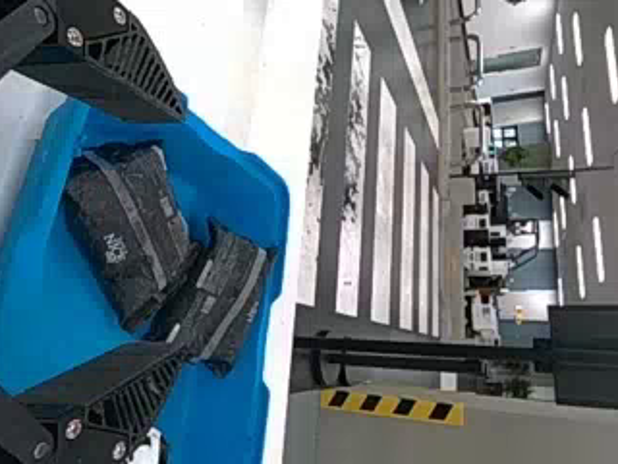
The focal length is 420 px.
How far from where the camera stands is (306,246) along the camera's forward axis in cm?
232.5

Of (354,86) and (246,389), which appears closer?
(246,389)

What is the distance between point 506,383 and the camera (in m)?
11.41

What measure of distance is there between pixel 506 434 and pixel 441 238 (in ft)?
16.33

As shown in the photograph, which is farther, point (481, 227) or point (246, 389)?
point (481, 227)

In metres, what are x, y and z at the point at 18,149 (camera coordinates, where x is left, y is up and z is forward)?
(0.184, 0.052, 0.276)

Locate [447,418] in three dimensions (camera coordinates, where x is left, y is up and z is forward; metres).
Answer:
(-0.699, -0.944, 2.077)

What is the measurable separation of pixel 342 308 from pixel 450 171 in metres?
5.09

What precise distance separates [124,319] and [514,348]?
4.578 feet

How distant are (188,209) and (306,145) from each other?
11.87 inches

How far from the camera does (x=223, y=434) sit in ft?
1.25

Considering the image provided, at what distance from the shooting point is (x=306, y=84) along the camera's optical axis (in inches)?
26.36

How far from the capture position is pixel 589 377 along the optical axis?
1.33 metres

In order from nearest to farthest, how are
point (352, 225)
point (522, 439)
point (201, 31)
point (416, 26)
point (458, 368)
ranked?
point (201, 31), point (522, 439), point (458, 368), point (352, 225), point (416, 26)

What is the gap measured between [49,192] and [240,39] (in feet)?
1.18

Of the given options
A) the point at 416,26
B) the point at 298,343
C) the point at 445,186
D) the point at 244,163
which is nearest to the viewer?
the point at 244,163

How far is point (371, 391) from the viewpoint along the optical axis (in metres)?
2.40

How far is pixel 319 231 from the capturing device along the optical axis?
2489 millimetres

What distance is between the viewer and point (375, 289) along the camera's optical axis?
135.58 inches

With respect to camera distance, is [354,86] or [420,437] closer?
[420,437]

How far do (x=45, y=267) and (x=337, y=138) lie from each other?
260.4 centimetres

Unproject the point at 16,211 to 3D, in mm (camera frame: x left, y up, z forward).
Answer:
(172, 12, 256)

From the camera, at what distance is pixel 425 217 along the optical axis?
548.1 cm
